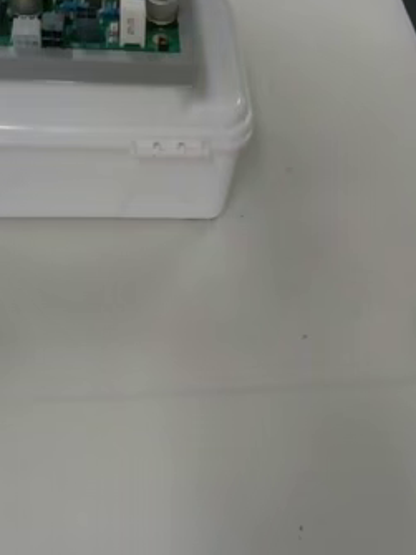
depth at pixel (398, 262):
0.491 meters
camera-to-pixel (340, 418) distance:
0.414 meters
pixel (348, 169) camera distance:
0.543 meters
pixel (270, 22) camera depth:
0.655 meters
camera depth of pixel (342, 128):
0.573 meters
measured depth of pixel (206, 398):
0.414 meters
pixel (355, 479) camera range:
0.392 meters
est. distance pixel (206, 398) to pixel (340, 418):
0.086 meters
